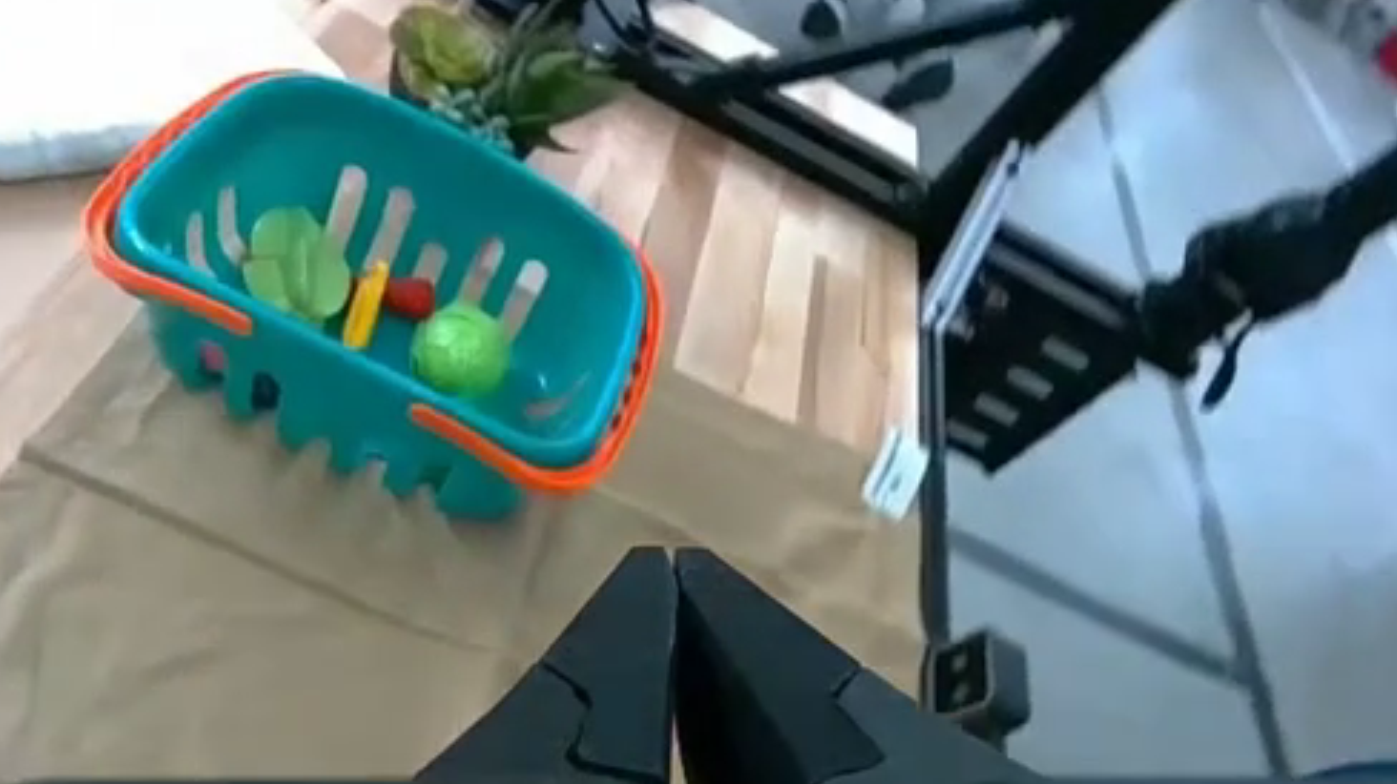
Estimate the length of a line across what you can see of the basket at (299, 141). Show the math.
Physical size ≈ 24.4 cm
Opposite edges: (121, 162), (638, 420)
Apparent size = √((638 − 121)² + (420 − 162)²) = 578 px
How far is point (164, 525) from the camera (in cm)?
38.9
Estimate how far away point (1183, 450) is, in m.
2.457
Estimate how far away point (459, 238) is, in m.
0.489
